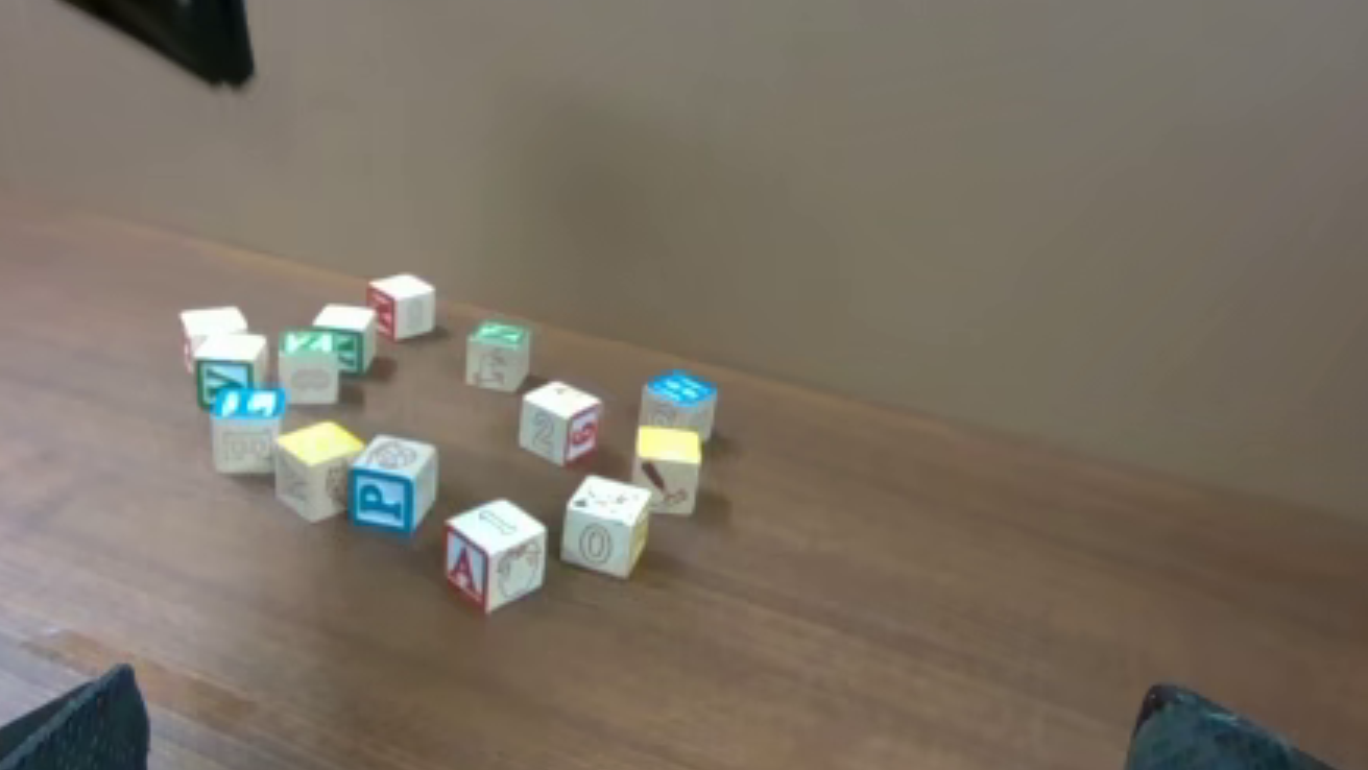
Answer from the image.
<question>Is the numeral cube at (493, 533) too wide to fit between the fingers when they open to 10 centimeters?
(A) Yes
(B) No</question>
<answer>B</answer>
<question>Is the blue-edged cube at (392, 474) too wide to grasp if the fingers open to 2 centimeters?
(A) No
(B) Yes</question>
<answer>B</answer>
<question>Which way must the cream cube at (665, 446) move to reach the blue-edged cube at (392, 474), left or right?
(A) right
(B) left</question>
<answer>B</answer>
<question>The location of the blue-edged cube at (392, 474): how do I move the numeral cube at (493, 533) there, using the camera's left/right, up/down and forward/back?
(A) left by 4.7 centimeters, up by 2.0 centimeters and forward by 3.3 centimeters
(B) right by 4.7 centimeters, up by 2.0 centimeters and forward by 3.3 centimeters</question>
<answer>A</answer>
